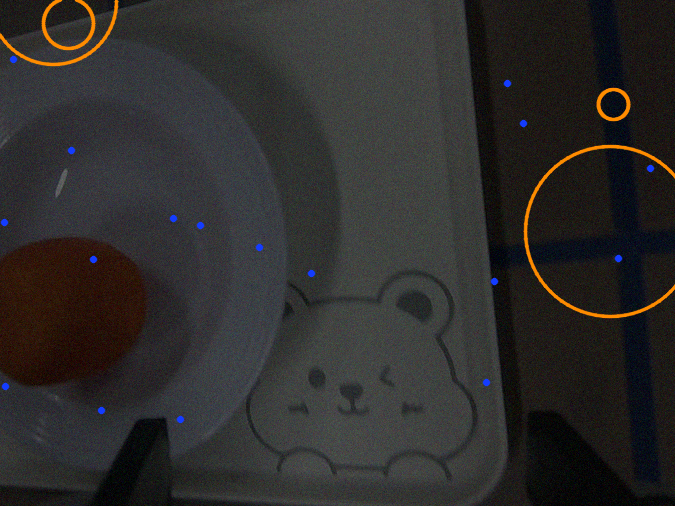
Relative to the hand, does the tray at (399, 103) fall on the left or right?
Right.

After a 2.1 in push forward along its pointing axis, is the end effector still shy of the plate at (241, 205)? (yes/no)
Yes.

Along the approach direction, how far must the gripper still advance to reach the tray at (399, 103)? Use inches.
Roughly 5.1 in.

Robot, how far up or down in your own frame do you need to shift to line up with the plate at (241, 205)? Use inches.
Up: 2.0 in.

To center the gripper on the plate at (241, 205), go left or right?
Left.

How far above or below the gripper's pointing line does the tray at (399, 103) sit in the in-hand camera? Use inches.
Up: 3.8 in.

